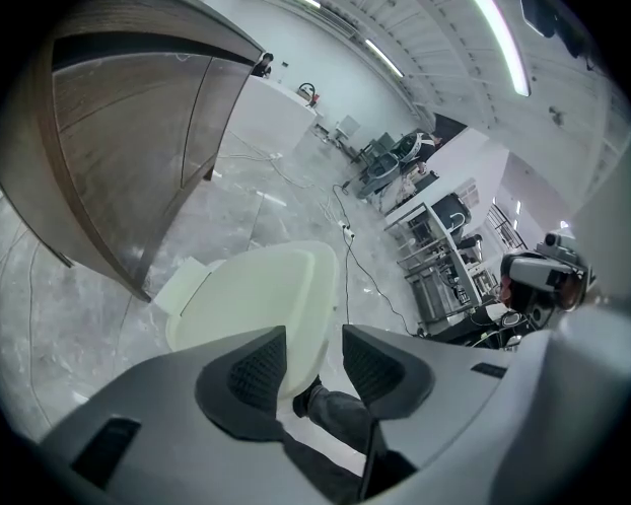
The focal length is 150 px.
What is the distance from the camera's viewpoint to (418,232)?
2.36 meters

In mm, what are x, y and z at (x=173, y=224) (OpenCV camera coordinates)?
(-649, -131, 551)

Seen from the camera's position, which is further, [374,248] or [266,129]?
[374,248]

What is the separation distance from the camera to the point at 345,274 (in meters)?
1.16

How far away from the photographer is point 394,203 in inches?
102.47

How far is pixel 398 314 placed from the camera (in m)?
1.39

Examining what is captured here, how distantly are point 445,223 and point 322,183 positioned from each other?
206.0 cm

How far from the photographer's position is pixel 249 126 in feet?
3.77

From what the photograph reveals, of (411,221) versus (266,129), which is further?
(411,221)

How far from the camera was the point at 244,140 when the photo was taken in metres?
1.23

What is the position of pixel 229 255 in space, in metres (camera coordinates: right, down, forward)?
(-0.409, 0.011, 0.677)

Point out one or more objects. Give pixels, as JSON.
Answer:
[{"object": "lid", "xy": [260, 295]}, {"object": "dark wooden cabinet", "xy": [128, 144]}]

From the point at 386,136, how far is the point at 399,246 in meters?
4.01

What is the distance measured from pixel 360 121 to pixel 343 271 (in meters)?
4.86

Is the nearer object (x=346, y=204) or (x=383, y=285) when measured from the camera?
(x=383, y=285)

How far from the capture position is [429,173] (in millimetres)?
2498

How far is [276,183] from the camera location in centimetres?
118.9

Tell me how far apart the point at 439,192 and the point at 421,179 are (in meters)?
0.77
